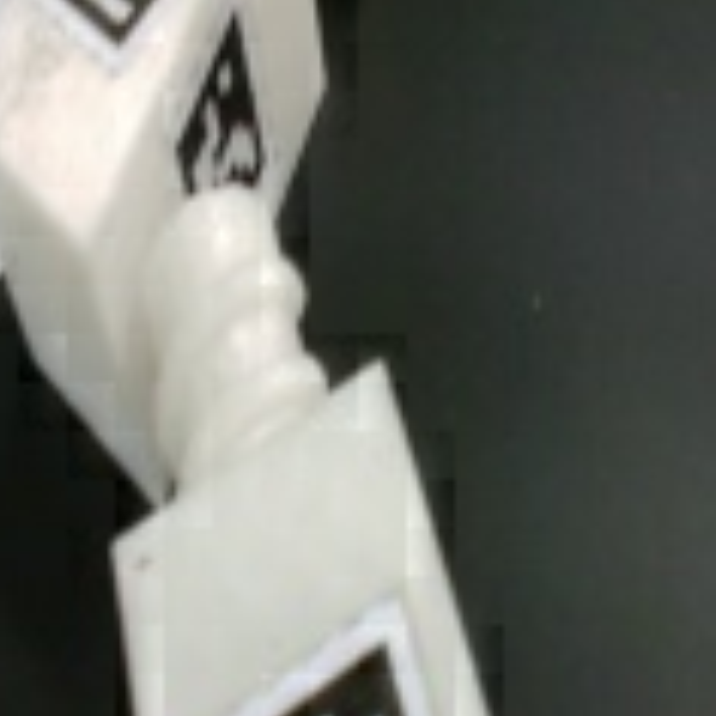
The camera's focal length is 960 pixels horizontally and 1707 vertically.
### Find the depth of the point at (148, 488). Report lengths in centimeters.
I'd say 15.9 centimeters.

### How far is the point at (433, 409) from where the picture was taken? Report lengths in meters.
Maybe 0.158 meters.

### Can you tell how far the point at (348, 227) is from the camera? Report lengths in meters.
I'd estimate 0.178 meters.

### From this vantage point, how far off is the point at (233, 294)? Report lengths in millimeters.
That's 134 millimeters.

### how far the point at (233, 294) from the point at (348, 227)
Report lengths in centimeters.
Best guess: 4.7 centimeters.

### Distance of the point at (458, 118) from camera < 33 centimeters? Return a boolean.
true

